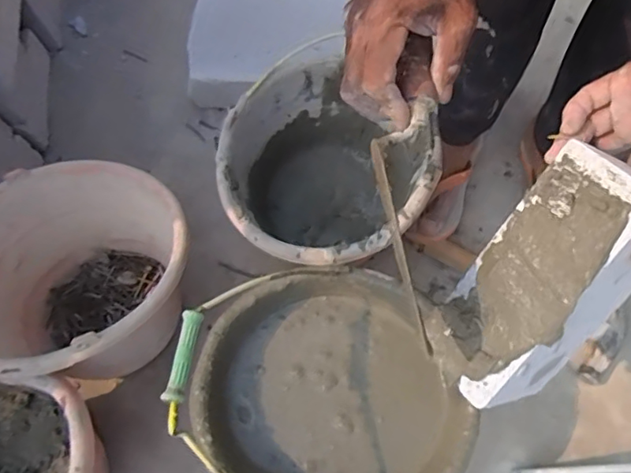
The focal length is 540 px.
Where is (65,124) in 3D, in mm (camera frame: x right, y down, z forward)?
(-425, -194, 946)

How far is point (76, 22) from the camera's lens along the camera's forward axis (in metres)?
1.013

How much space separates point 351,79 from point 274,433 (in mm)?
397

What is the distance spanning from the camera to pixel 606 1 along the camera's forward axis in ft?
2.081

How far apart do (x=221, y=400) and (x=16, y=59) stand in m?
0.605

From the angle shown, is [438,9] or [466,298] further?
[466,298]

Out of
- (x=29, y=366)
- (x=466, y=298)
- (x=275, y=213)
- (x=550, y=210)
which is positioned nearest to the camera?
(x=550, y=210)

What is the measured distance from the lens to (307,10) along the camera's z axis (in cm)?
96.4

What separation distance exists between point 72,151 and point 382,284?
0.597m

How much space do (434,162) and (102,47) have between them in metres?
0.689

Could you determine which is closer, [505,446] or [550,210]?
[550,210]

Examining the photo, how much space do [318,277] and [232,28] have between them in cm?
53.0

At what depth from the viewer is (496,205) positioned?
84.9cm

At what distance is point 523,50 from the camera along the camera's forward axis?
0.679 m

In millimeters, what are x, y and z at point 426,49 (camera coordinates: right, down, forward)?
(87, -147, 414)

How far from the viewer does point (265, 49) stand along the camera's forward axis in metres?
0.938

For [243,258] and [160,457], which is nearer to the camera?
[160,457]

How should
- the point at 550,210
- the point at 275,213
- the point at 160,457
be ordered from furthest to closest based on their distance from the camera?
the point at 275,213
the point at 160,457
the point at 550,210

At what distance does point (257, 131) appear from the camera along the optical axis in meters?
0.736

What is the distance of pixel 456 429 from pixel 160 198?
1.403ft

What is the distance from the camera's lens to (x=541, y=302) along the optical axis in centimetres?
36.5

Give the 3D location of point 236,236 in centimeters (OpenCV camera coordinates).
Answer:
(-12.4, -0.1, 87.4)

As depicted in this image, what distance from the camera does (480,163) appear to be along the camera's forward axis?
0.855m
